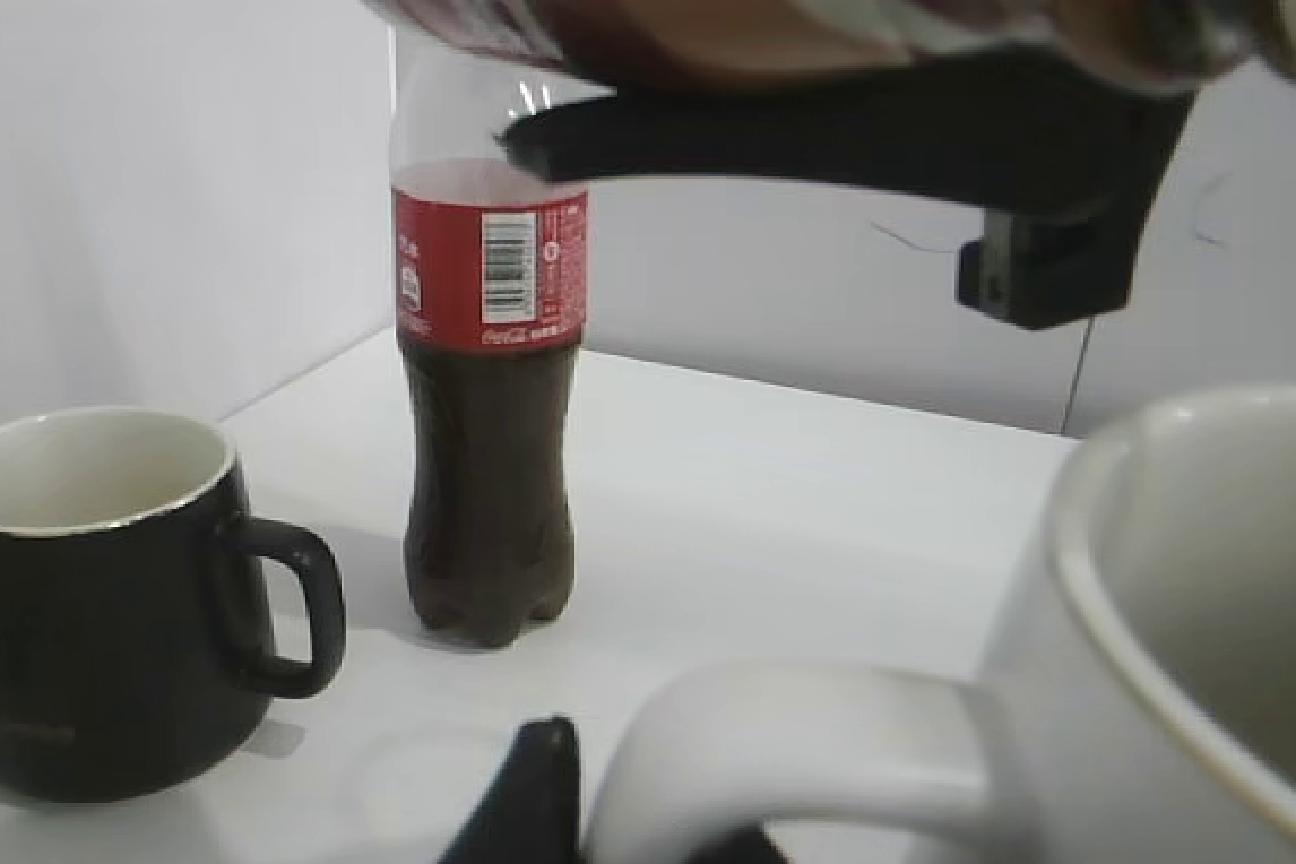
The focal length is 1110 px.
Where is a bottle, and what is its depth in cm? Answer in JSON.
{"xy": [487, 238], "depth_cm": 32.8}
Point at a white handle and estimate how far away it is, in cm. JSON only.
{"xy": [745, 745], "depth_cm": 8.0}
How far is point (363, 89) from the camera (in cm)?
61.9
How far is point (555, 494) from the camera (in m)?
0.39
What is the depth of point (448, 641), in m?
0.40
